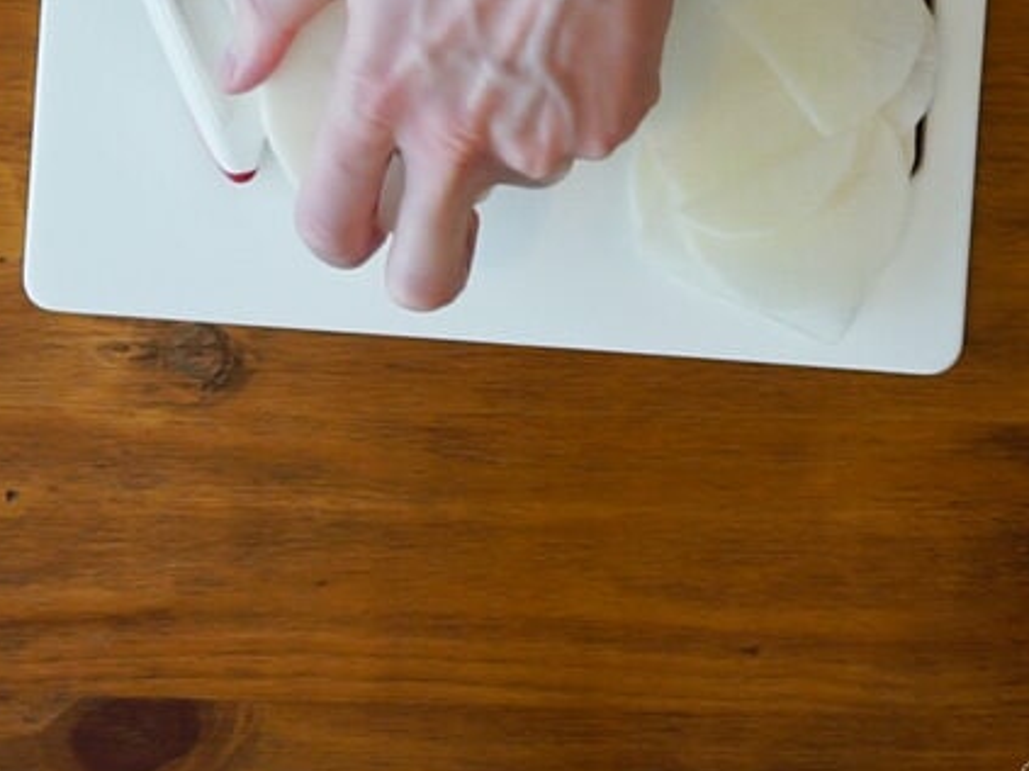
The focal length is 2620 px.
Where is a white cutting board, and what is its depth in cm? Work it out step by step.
Position in the image: (529, 242)
Endpoints: (32, 220), (981, 52)
Size in pixels = sqrt((981 - 32)**2 + (220 - 52)**2) = 964 px
Real size ~ 30.0 cm
Distance from the camera = focal length * real size / size in pixels = 2620 * 30.0 / 964 = 81.5 cm
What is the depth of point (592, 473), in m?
0.829
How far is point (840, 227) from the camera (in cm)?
79.9
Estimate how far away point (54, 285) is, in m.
0.817
